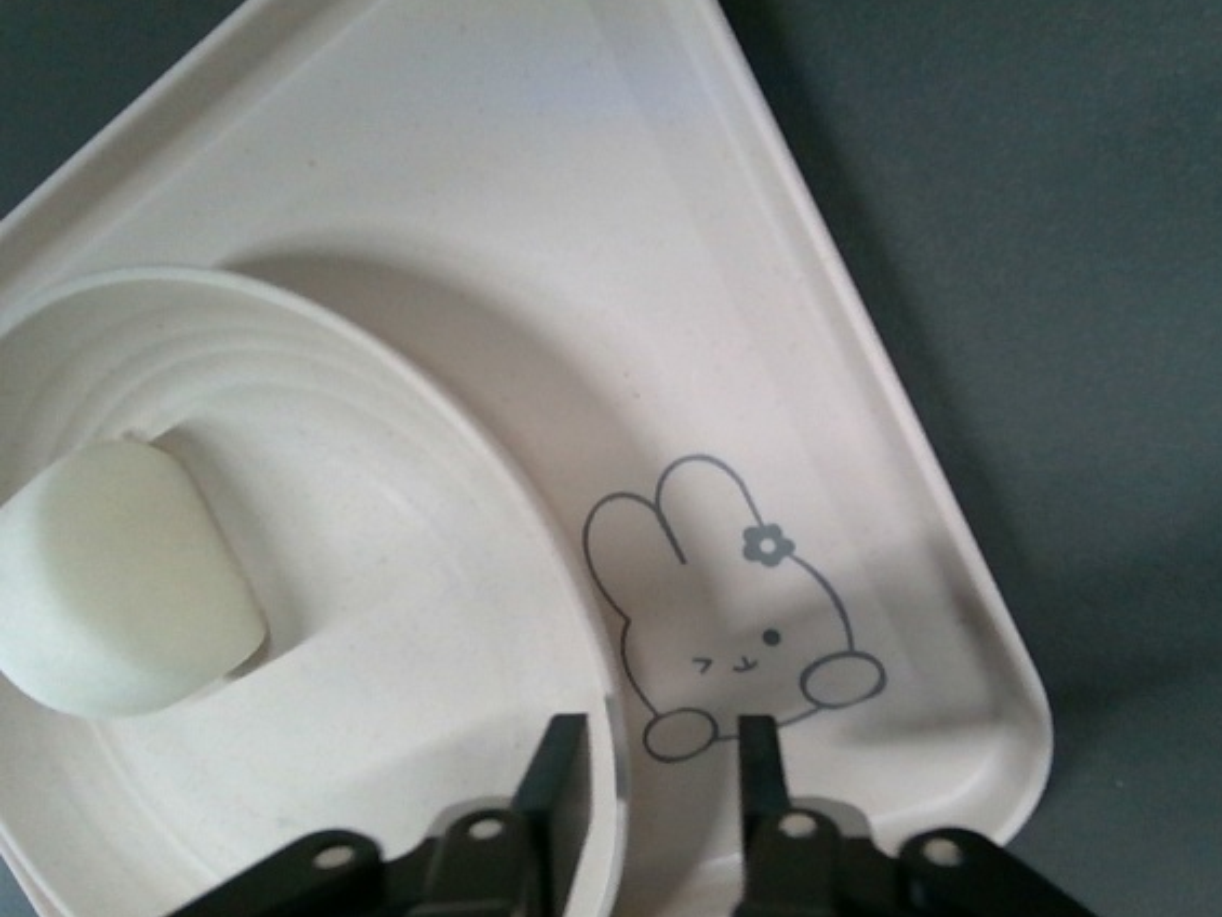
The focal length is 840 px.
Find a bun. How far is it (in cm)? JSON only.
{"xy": [120, 578], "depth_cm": 18.5}
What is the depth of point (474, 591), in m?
0.198
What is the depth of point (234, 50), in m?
0.175
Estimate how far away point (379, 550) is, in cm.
20.3
